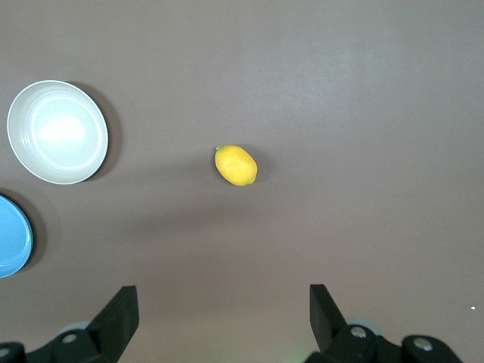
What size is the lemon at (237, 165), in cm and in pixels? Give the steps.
Physical span ≈ 7.6 cm
Opposite edges: (215, 165), (257, 165)
Apparent span = 257 - 215 = 42 px
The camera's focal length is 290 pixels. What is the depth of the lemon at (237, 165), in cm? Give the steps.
Distance from the camera = focal length · physical span / apparent span = 290 · 7.6 / 42 = 52.5 cm
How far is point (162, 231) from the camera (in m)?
0.60
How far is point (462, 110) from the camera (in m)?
0.52
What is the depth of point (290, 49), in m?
0.52
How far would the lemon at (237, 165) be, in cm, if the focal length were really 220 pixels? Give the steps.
Distance from the camera = focal length · physical span / apparent span = 220 · 7.6 / 42 = 39.8 cm
